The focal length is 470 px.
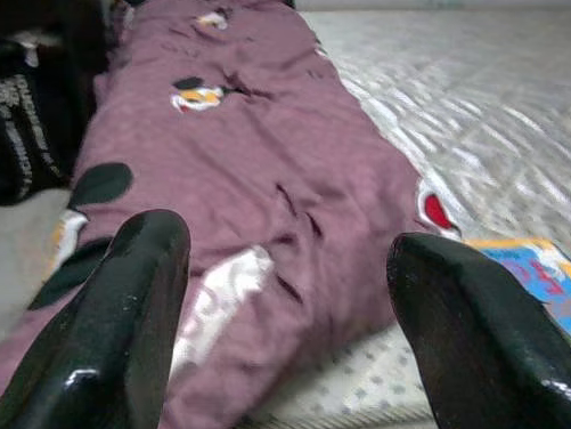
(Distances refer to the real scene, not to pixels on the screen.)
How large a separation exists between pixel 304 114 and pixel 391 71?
349 millimetres

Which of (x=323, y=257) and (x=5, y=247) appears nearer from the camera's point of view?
(x=323, y=257)

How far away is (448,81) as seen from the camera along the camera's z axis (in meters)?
0.906

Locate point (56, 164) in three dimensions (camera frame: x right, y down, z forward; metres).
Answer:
(-0.605, -0.131, 1.188)

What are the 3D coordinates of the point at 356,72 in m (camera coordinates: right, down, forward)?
(0.140, -0.284, 0.934)

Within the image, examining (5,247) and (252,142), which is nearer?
(252,142)

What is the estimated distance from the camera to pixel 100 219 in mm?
468

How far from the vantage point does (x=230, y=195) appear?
0.506m

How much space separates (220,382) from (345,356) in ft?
0.444

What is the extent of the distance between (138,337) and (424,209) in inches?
18.06

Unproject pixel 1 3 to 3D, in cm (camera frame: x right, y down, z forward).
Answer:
(-60.9, -45.1, 95.5)

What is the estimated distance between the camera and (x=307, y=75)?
0.829 metres

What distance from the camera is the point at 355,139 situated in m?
0.605

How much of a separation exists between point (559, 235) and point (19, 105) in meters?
1.143

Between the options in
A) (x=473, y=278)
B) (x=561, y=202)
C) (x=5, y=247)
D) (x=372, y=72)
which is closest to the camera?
(x=473, y=278)

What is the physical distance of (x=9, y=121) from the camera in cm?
109.3

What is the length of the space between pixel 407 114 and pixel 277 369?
0.594m

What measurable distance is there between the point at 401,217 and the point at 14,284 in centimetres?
84.5

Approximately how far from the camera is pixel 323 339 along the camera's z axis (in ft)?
0.994

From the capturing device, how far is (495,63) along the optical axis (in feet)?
3.343

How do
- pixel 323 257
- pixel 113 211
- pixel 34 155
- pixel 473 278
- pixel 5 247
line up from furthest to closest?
pixel 34 155, pixel 5 247, pixel 113 211, pixel 323 257, pixel 473 278

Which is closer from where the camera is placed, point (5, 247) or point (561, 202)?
point (561, 202)

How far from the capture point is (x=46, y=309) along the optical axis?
357 millimetres
